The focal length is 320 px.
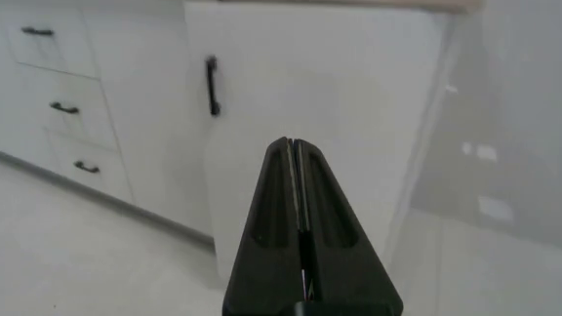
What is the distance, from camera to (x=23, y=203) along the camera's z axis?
1.25m

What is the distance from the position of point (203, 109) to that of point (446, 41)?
470 mm

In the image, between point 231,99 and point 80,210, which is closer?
point 231,99

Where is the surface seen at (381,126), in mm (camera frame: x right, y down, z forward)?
(166, -52, 534)

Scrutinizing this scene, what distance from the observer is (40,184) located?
4.450 feet

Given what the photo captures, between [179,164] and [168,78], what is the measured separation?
0.723 ft

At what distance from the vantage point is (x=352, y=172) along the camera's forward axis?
0.59 metres

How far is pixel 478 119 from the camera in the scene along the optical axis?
0.89 meters

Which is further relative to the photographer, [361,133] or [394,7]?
[361,133]

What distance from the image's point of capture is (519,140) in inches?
34.58

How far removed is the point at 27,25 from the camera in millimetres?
846

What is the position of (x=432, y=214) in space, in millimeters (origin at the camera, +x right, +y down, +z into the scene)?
(551, 205, 1183)

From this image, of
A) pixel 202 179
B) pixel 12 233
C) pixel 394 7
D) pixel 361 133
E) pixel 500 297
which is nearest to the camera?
pixel 394 7

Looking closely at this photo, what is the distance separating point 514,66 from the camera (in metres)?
0.79

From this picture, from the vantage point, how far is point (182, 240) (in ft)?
3.55

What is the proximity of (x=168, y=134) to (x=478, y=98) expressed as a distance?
2.627 ft

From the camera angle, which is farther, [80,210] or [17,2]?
[80,210]

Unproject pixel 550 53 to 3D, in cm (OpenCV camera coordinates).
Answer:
(61.0, -23.8, 74.5)

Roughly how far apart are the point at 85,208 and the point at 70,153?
0.28 metres

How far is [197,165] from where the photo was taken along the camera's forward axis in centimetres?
78.0

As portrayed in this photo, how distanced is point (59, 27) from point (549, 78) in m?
1.20

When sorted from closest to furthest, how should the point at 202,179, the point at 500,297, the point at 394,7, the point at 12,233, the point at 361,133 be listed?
the point at 394,7, the point at 361,133, the point at 202,179, the point at 500,297, the point at 12,233

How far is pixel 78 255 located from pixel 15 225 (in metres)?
0.34
